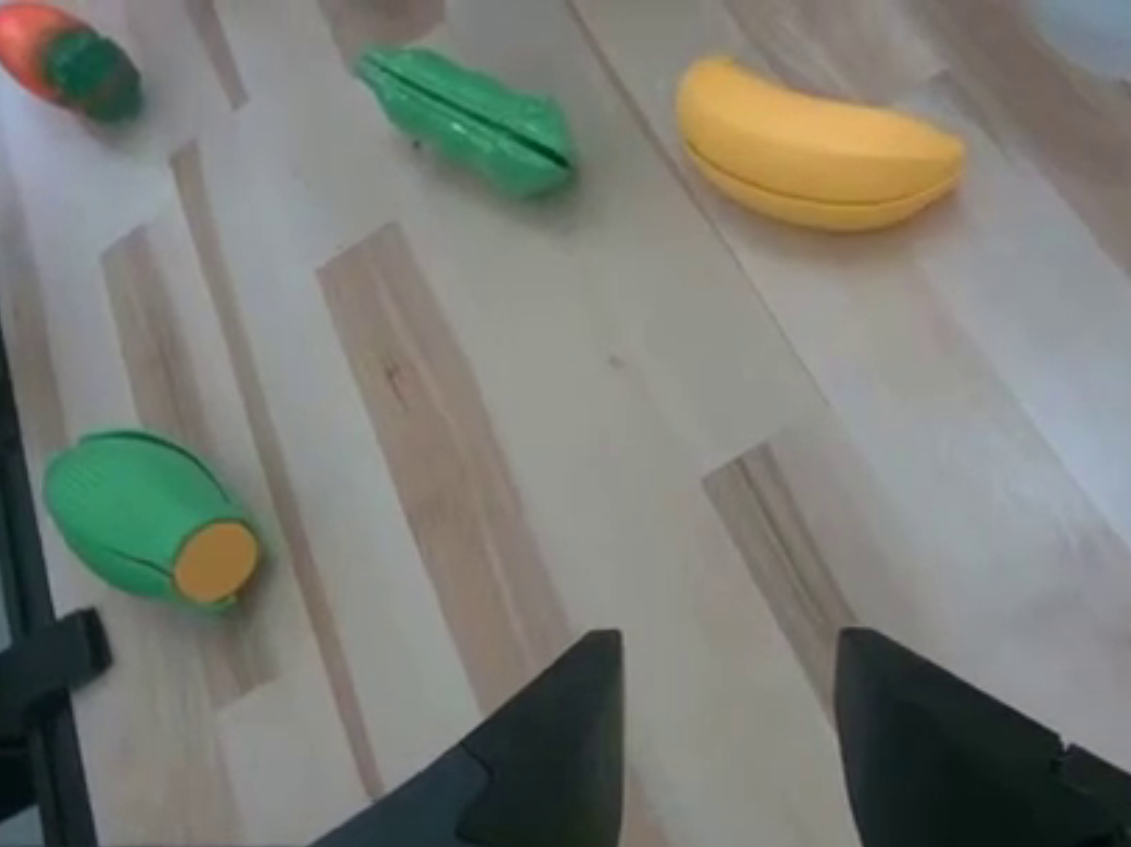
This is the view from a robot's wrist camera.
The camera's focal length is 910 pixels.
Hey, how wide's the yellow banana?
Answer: It's about 1.4 in across.
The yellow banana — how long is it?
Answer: Around 3.3 in, longest side.
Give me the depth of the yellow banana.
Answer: It's 10.1 in away.
